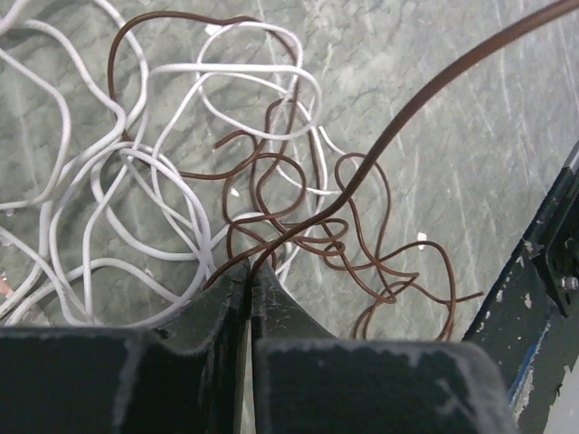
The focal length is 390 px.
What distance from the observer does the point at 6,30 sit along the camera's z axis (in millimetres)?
114

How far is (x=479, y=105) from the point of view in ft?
0.928

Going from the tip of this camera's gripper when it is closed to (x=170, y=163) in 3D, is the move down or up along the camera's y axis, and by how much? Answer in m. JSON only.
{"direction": "up", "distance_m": 0.038}

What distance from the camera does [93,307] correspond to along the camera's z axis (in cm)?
12.6

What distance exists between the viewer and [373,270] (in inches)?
8.16

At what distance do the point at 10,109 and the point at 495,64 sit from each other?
0.316 m

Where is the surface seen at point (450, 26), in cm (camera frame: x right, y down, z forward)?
(10.9, -12.9, 26.9)

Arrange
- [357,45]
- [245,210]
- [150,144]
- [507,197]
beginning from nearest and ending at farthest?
[150,144] < [245,210] < [357,45] < [507,197]

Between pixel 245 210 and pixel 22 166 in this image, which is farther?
pixel 245 210

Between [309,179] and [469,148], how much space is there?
14.5cm

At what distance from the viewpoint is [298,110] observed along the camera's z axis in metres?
0.185

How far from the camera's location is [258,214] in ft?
0.549

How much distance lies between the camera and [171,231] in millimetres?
144

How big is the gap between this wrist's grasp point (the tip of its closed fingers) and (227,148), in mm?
50

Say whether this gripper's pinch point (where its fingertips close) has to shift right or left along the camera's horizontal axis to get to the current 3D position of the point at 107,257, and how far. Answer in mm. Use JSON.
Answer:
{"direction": "left", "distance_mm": 48}

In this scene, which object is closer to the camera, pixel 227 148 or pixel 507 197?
pixel 227 148

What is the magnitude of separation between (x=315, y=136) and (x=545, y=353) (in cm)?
26.3

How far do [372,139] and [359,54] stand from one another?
4.6 centimetres

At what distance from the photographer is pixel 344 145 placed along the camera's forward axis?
0.201 meters

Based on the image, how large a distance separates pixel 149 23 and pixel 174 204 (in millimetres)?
70

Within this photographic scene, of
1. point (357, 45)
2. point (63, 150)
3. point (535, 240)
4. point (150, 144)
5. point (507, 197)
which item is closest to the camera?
point (63, 150)

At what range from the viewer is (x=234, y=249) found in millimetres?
159

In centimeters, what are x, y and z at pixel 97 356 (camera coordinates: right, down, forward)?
(-1.6, 1.2, 3.2)

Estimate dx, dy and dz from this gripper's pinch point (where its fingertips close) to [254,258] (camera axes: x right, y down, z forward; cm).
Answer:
(-0.1, -0.1, 1.6)

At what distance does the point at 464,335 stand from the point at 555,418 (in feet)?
0.453

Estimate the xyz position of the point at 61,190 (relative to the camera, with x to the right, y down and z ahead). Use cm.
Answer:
(-7.5, -0.9, 12.3)

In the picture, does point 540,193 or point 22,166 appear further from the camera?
point 540,193
